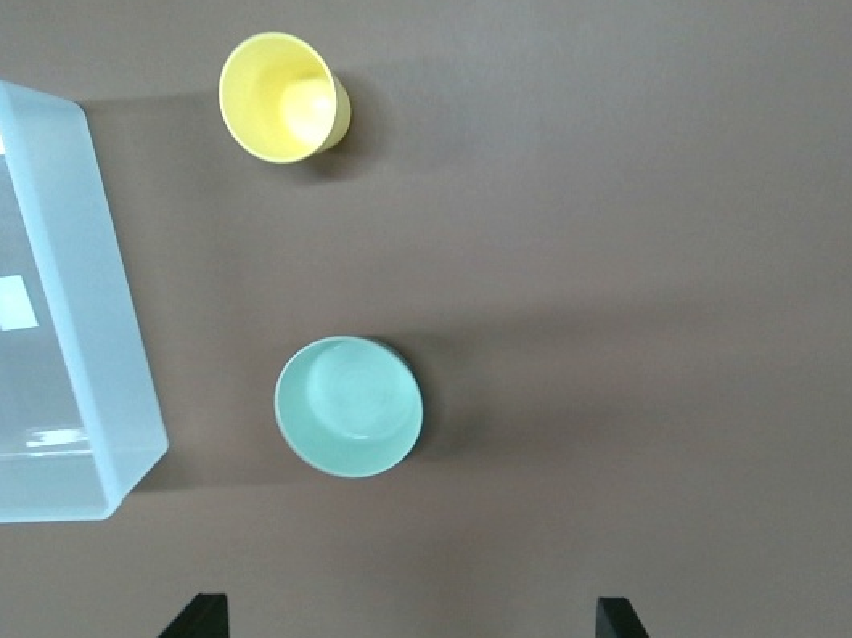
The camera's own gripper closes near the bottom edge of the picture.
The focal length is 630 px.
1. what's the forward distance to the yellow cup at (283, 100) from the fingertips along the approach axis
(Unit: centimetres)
Around 32.8 centimetres.
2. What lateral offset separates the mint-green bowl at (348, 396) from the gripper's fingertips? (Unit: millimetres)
85 millimetres to the left.
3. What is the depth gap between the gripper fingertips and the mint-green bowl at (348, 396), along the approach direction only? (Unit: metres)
Around 0.389 metres.
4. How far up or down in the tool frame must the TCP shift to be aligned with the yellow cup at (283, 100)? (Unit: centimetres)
24.0 centimetres up.
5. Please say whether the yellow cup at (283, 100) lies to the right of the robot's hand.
No.
